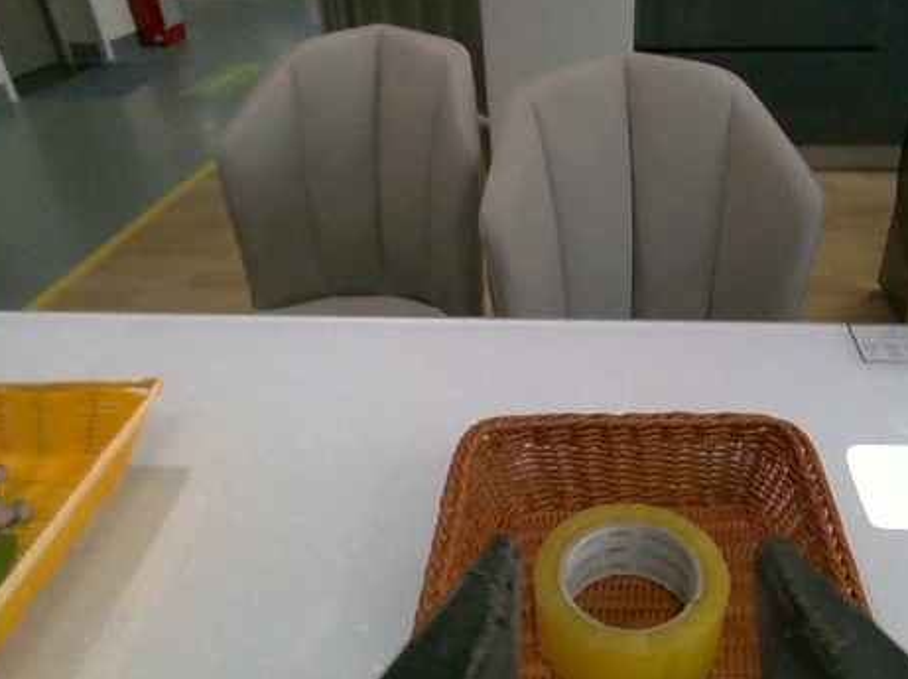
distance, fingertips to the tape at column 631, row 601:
0.41 metres
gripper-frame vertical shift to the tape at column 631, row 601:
down 0.30 metres
